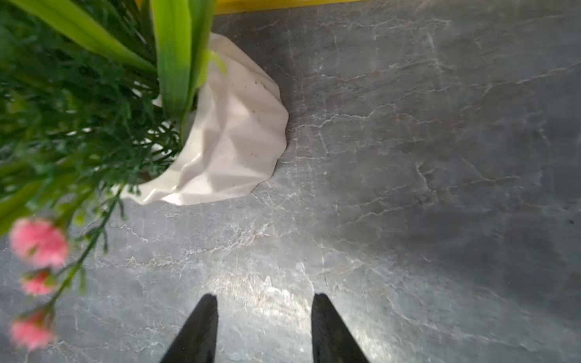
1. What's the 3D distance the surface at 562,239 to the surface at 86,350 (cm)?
34.6 cm
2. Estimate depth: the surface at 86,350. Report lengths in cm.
23.6 cm
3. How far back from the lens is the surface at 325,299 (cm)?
10.8 cm
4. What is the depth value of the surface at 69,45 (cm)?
5.8 cm
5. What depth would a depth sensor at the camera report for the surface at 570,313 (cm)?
13.3 cm
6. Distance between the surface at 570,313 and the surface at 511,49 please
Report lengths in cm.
11.3 cm
